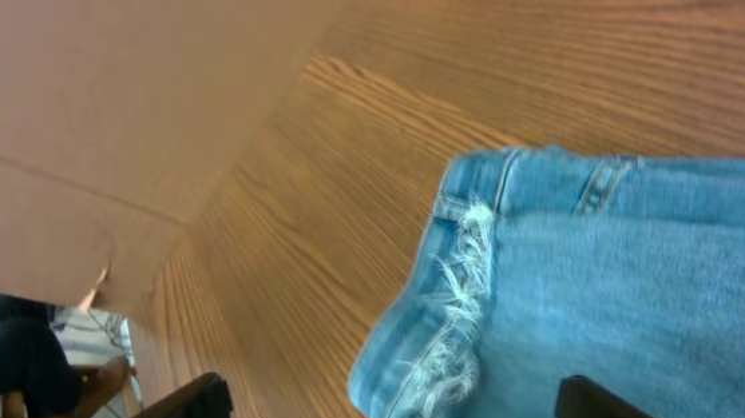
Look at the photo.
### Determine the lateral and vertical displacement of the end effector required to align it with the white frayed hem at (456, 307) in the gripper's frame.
1.4 inches right, 2.5 inches down.

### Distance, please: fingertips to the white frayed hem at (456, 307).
About 5.9 inches.

